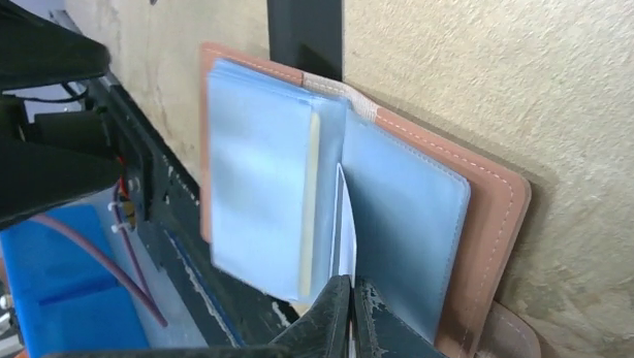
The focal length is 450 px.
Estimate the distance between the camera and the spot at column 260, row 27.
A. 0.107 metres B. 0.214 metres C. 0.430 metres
B. 0.214 metres
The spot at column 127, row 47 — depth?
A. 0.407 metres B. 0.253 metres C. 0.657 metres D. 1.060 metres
A. 0.407 metres
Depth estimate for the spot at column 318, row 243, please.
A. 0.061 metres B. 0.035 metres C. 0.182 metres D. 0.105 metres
C. 0.182 metres
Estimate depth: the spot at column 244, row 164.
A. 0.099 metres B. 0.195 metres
B. 0.195 metres
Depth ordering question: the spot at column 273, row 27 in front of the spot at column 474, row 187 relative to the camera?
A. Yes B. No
B. No
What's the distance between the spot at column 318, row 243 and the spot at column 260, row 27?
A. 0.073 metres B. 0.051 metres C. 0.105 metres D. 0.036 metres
C. 0.105 metres
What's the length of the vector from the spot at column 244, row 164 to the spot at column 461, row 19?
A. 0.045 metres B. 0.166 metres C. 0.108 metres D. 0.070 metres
C. 0.108 metres
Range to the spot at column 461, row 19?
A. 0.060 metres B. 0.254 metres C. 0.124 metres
C. 0.124 metres
